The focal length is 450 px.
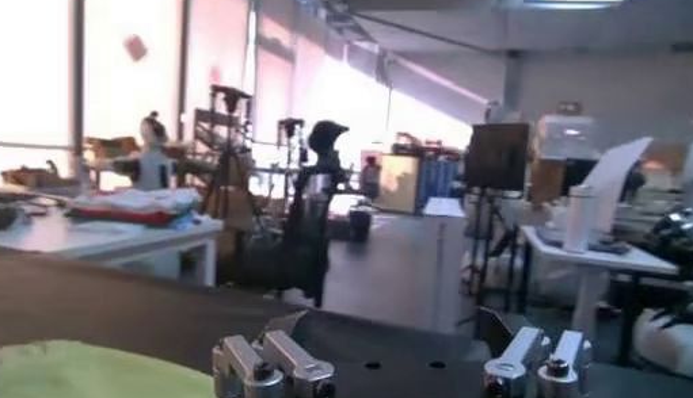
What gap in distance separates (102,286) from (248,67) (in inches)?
210.19

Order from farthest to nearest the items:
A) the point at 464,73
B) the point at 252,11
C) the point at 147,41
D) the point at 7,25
the point at 464,73, the point at 252,11, the point at 147,41, the point at 7,25

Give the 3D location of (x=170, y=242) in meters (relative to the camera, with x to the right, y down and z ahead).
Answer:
(-0.487, 0.124, 1.270)

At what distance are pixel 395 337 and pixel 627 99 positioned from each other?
6.959 metres

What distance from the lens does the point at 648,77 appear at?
19.819ft

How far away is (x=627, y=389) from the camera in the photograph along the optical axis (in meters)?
0.523

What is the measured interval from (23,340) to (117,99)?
168.38 inches

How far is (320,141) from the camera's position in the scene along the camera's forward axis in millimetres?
2199

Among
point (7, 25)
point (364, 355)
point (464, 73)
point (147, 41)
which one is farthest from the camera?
point (464, 73)

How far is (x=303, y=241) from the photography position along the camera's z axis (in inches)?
86.41

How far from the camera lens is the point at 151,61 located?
4564 millimetres

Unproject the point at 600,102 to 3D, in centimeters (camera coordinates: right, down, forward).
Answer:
(367.4, -140.3, 627.1)

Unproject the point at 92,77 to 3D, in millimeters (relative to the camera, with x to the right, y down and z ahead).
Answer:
(-2199, -1051, 4054)

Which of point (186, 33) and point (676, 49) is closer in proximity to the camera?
point (186, 33)

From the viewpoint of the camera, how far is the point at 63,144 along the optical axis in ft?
12.711

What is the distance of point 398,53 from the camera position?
6918mm

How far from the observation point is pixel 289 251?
2156 millimetres

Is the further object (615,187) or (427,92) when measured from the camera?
(427,92)

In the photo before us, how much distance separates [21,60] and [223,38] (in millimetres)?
2212

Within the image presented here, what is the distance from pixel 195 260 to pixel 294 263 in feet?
2.615

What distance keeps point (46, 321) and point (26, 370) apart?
0.146 metres

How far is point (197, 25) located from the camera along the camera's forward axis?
16.378ft

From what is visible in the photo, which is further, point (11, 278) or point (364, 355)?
point (11, 278)
